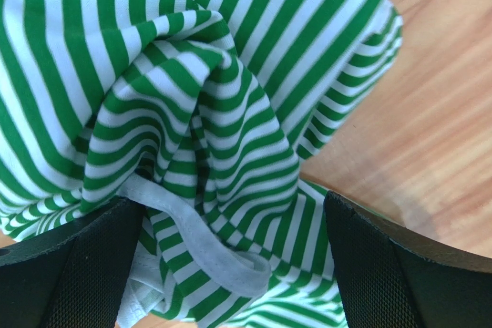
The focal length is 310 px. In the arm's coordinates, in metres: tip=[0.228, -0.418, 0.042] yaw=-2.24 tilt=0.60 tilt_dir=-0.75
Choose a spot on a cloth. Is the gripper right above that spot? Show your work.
Cloth: at (174, 88)
Where the gripper would land: (233, 198)
Error right in the image ≈ -0.022 m
Error up in the image ≈ 0.053 m
Image right, in the arm's axes = (cos(yaw), sin(yaw)) = (cos(-2.24), sin(-2.24)) = (-0.620, -0.784)
Image up, in the arm's axes = (-sin(yaw), cos(yaw)) = (0.784, -0.620)
Move = error right * image right + error up * image up = -0.022 * (-0.620, -0.784) + 0.053 * (0.784, -0.620) = (0.055, -0.016) m
New position = tip + move = (0.228, -0.418) + (0.055, -0.016) = (0.283, -0.434) m
Length of the move = sqrt(0.055^2 + (-0.016)^2) = 0.057 m
Lined up (within 0.02 m)? 0.057 >= 0.02, so no
